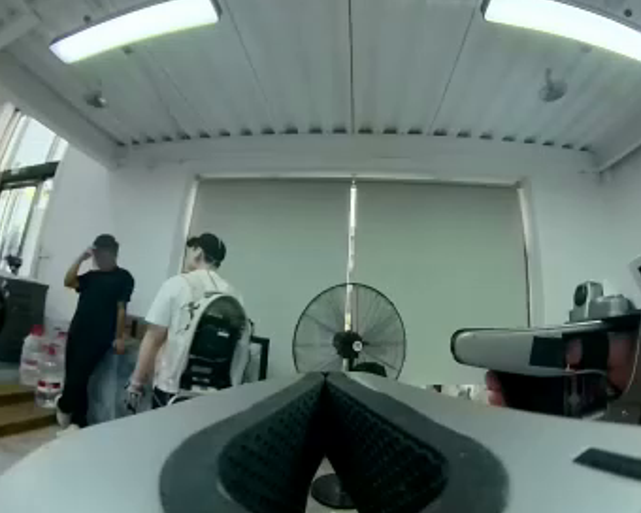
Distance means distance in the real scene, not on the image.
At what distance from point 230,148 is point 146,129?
977 millimetres

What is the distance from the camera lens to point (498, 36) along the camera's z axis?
1.31 meters

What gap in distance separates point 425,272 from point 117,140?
144.99 inches

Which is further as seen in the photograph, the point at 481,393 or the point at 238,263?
the point at 238,263

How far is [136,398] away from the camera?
1173 millimetres

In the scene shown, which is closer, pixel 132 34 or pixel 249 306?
pixel 132 34

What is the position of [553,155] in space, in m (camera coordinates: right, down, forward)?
(2.427, -1.003, 2.334)

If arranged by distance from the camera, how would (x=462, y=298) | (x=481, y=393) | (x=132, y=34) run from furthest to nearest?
(x=462, y=298) → (x=481, y=393) → (x=132, y=34)

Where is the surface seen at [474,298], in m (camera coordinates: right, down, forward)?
(1.417, 0.410, 2.436)

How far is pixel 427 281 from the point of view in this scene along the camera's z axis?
2.51 m

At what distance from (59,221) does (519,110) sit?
17.048 ft

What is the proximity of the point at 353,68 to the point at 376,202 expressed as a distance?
128.1 centimetres

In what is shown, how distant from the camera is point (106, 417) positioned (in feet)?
5.76

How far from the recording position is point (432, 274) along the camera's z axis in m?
2.52

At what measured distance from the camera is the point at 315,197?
9.094 feet

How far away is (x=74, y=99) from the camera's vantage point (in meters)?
1.96

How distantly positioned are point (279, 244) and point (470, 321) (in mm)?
1929

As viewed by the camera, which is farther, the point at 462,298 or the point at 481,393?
the point at 462,298

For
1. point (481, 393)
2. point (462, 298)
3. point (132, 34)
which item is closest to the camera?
point (132, 34)

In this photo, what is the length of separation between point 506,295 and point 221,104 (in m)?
3.14

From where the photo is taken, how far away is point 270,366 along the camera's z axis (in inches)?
99.57

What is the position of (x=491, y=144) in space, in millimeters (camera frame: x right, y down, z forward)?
(1702, -1091, 2427)

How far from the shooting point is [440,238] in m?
2.57
